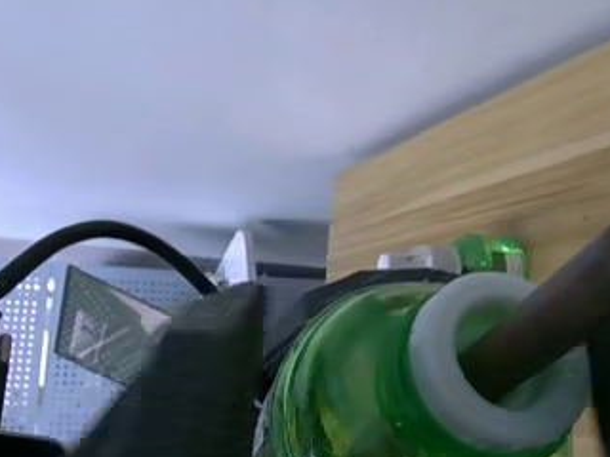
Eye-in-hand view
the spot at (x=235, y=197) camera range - 90.8 centimeters.
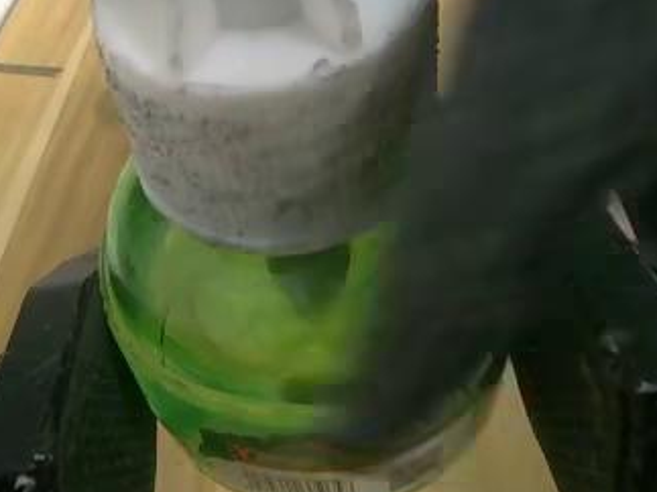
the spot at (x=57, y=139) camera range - 31.3 centimeters.
